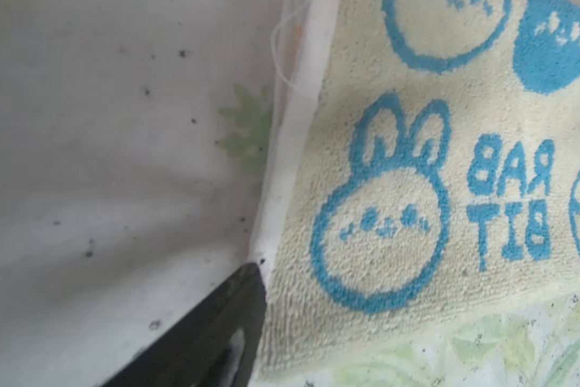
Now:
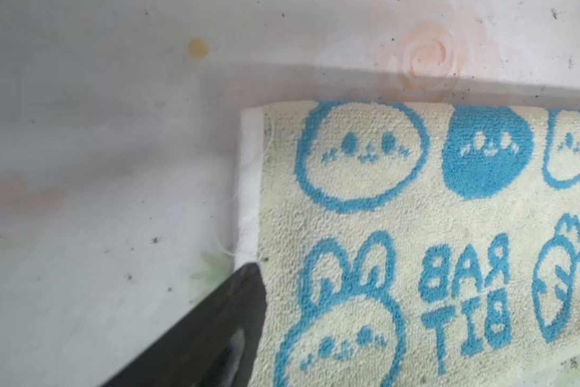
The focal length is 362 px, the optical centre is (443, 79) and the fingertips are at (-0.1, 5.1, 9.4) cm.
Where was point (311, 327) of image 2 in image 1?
[358, 190]
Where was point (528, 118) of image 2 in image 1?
out of view
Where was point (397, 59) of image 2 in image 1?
out of view
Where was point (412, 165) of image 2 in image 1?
[491, 30]
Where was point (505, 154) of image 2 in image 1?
[572, 48]
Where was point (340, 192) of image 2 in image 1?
[417, 40]
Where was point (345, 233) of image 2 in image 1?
[409, 91]
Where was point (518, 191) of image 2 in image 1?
[572, 97]
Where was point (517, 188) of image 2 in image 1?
[572, 92]
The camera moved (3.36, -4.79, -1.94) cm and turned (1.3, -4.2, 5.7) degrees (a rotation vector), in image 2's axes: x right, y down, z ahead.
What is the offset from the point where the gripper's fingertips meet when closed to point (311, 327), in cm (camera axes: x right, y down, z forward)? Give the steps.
Match in image 1: (358, 190)
Lens distortion: small, but non-square pixels can throw off triangulation
Estimated depth: about 13.5 cm
Right of the camera: about -4.9 cm
Down from the camera: about 8.7 cm
From the fingertips = (right, down, depth) - fingertips = (-4.9, 8.7, 13.5) - (-0.1, 5.1, 9.4) = (-4.8, 3.6, 4.1) cm
Between the fingers? no
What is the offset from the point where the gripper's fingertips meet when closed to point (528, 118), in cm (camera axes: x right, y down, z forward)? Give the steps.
Match in image 1: out of view, so can't triangulate
Estimated depth: about 17.7 cm
Right of the camera = (x - centre x) * depth / focal length = (528 - 443) * 17.7 / 362 = 4.2 cm
Down from the camera = (y - centre y) * depth / focal length = (118 - 79) * 17.7 / 362 = 1.9 cm
From the fingertips = (right, down, depth) - fingertips = (4.2, 1.9, 17.7) - (-0.1, 5.1, 9.4) = (4.3, -3.2, 8.3) cm
Between the fingers? no
